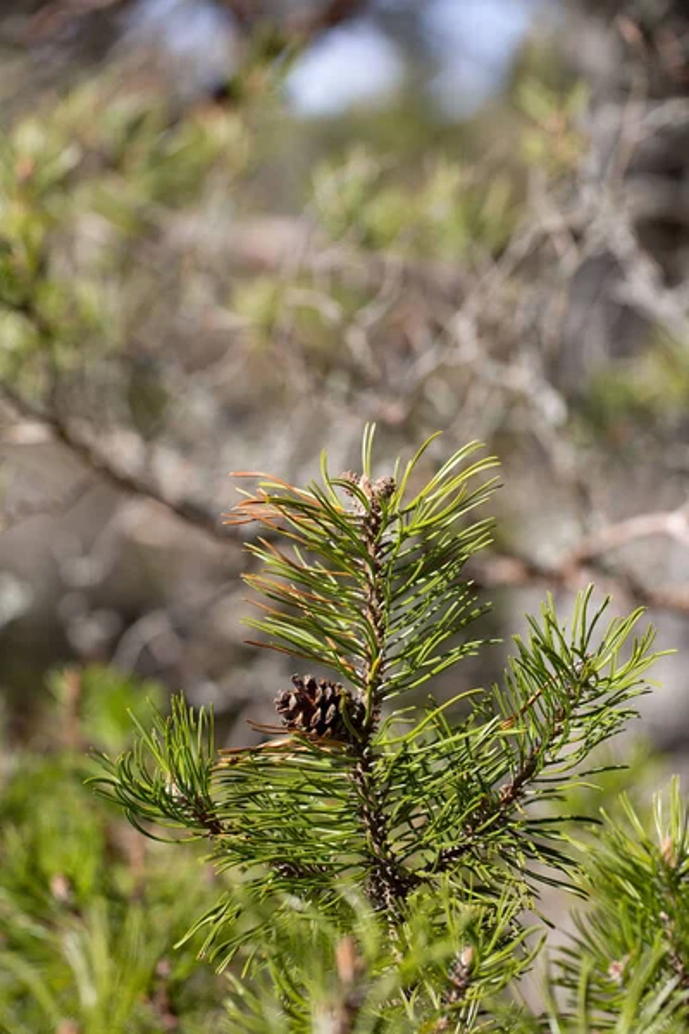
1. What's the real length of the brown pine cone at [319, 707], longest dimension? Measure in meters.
0.040 m
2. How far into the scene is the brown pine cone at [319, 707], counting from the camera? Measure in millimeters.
584 mm
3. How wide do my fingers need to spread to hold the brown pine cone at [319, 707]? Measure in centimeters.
2.5 cm
